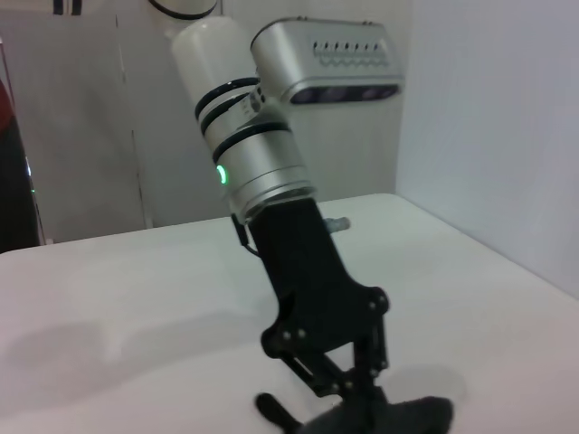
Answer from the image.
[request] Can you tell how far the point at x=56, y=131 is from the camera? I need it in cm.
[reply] 172.2 cm
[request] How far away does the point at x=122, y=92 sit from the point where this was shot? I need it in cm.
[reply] 176.4 cm
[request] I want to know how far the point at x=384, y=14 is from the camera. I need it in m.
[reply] 1.081 m
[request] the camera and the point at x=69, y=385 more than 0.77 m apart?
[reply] no
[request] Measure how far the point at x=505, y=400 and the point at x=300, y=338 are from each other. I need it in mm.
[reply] 224 mm
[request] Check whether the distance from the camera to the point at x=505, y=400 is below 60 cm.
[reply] yes
